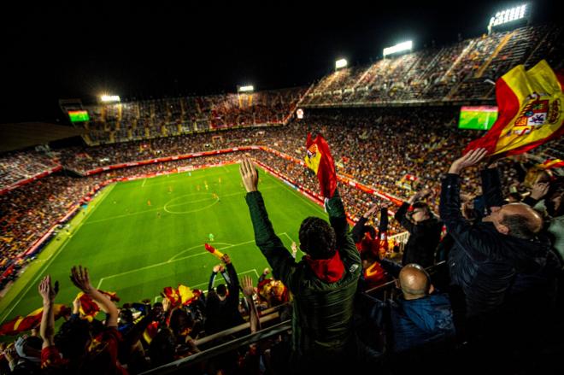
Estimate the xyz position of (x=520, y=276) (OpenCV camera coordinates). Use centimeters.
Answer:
(273, 102, 293)

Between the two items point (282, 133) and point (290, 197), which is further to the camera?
point (282, 133)

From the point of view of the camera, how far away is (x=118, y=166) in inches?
1804

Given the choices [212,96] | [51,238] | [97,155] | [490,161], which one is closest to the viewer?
[490,161]

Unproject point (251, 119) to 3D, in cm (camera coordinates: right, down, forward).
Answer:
(-772, -1739, 6525)

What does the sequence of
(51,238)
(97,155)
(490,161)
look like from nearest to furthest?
(490,161) → (51,238) → (97,155)

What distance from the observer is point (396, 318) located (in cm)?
255

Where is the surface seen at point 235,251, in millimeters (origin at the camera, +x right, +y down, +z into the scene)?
(-3586, 4936, 19750)

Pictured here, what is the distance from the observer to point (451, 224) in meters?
2.92

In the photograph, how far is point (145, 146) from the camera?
175 feet

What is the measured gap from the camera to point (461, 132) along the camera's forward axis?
81.1 feet

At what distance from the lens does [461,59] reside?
97.2ft

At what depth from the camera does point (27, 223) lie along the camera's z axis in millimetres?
24094

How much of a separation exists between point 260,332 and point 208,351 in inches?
18.4

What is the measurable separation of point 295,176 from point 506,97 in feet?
98.8

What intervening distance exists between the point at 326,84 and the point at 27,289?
54382 mm

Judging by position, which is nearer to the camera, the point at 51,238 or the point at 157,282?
the point at 157,282

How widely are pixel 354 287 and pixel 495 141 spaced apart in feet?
11.4

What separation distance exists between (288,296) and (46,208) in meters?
33.8

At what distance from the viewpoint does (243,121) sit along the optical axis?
6450cm

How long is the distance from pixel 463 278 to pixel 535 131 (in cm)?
261

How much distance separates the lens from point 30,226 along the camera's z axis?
77.7 feet

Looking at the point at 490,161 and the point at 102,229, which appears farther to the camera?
the point at 102,229
